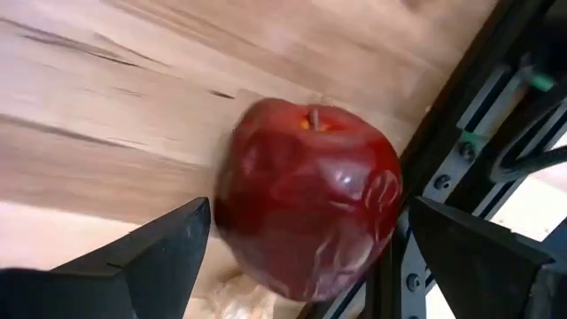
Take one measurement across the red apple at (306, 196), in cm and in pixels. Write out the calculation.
True span ≈ 7.5 cm
Endpoints: (275, 291), (337, 108)
Apparent span = sqrt((337 - 275)^2 + (291 - 108)^2) = 193 px
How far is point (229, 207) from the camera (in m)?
0.108
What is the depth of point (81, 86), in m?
0.114
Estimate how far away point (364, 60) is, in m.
0.136
